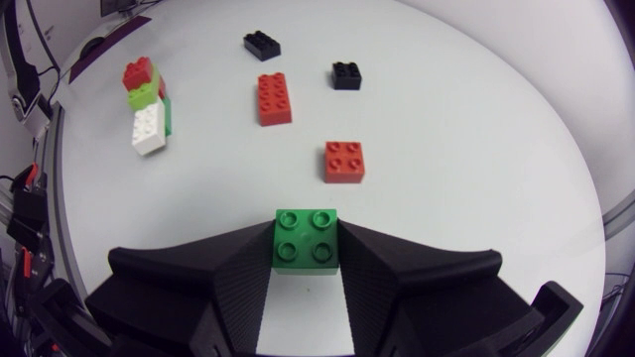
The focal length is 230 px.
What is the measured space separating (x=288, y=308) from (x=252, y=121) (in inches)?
7.16

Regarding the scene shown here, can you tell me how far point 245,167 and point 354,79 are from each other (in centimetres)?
15.5

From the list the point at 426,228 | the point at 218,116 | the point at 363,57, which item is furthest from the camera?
the point at 363,57

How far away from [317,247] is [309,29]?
1.212 feet

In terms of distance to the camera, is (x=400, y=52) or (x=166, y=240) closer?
(x=166, y=240)

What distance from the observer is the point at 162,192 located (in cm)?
18.7

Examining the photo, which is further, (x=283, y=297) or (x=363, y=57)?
(x=363, y=57)

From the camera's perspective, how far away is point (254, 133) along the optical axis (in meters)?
0.222

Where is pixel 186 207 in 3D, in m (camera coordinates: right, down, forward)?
(-0.111, 0.037, 0.181)

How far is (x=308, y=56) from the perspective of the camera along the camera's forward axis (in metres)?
0.296

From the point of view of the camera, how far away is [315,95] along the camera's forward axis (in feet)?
0.823

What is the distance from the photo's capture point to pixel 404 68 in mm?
289

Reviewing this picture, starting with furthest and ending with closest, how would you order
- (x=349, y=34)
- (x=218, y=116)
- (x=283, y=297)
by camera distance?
1. (x=349, y=34)
2. (x=218, y=116)
3. (x=283, y=297)

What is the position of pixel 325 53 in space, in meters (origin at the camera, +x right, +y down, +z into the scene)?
(0.025, -0.167, 0.301)

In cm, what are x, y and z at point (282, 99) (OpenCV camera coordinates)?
(-2.6, -6.7, 21.6)

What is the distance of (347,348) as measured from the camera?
125mm

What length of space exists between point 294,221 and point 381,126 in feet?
0.524

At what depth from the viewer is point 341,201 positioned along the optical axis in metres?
0.187

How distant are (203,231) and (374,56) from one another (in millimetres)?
319

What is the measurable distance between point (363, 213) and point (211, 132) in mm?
172

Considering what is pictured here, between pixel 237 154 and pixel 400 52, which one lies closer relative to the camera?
pixel 237 154

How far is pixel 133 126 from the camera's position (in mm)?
233

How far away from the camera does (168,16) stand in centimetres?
46.5
